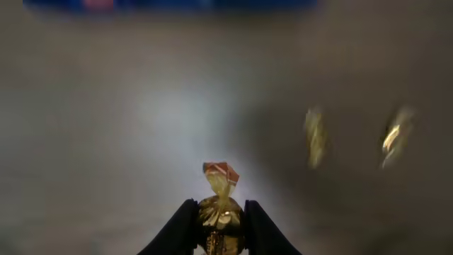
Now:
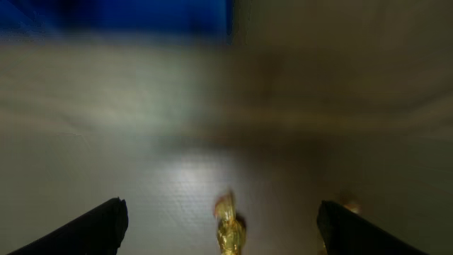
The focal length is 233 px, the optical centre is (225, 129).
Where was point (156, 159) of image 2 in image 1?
[254, 69]
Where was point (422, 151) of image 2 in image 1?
out of view
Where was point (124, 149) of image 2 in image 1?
[230, 62]
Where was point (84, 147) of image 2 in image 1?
[201, 61]
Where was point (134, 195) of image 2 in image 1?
[236, 98]
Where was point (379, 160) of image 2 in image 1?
[437, 66]
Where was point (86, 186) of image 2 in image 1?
[201, 91]
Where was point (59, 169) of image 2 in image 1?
[181, 79]
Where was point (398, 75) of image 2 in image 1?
out of view
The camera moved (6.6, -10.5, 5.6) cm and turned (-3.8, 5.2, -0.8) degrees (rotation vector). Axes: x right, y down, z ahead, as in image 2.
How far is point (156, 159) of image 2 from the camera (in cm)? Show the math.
Same point in image 1: (254, 69)
Lens distortion: small
Corrected for the turn = (254, 69) rotated by (3.8, -5.2, 0.8) degrees = (234, 53)
Parallax in y = 53 - 159 = -106 px
Pixels from centre = 53 - 129 = -76 px
Depth = (focal length * move down - pixels from centre * move ahead) / parallax = (233 * (-10.5) - (-76) * 5.6) / (-106) = (-2446.5 - (-425.6)) / (-106) = -2020.9 / (-106) = 19.1 cm
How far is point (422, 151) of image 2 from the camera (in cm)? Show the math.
Same point in image 1: out of view, so can't triangulate
Estimated depth ~ 19.7 cm
